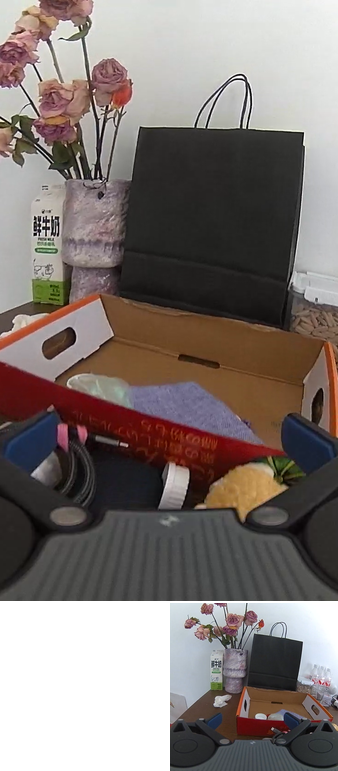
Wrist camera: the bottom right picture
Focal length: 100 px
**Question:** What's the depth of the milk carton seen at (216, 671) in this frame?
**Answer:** around 0.51 m

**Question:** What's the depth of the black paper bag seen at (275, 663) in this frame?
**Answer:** around 0.46 m

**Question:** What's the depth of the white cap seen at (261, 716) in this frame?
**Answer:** around 0.33 m

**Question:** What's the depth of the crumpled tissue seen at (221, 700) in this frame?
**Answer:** around 0.40 m

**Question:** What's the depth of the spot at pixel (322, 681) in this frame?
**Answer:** around 0.52 m

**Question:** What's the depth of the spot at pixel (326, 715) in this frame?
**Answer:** around 0.28 m

